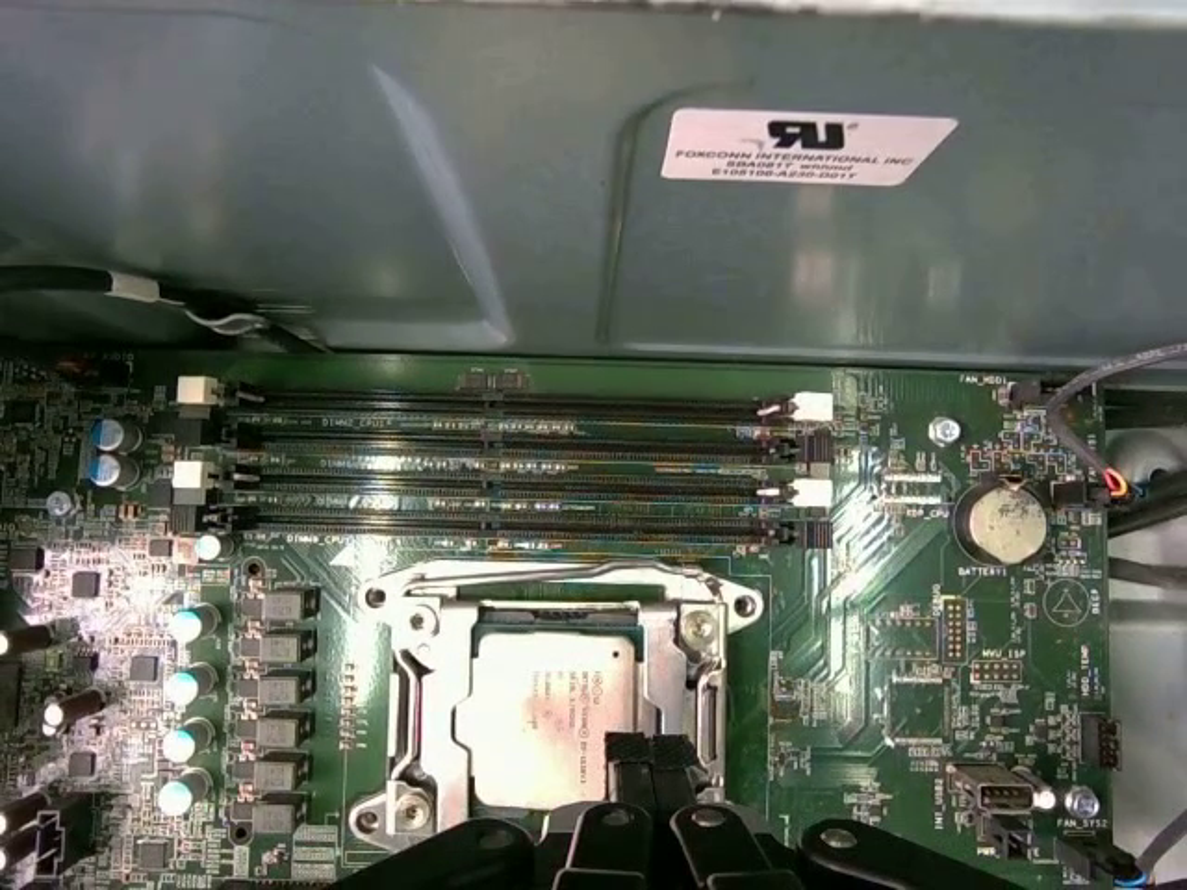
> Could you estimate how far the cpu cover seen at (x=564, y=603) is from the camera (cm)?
About 18.1cm
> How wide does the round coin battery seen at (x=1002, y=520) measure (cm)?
About 2.3cm
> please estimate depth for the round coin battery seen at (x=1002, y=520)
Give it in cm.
About 18.5cm
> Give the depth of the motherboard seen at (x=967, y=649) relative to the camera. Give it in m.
About 0.188m
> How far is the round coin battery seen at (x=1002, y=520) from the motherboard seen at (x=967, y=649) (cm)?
About 3.5cm
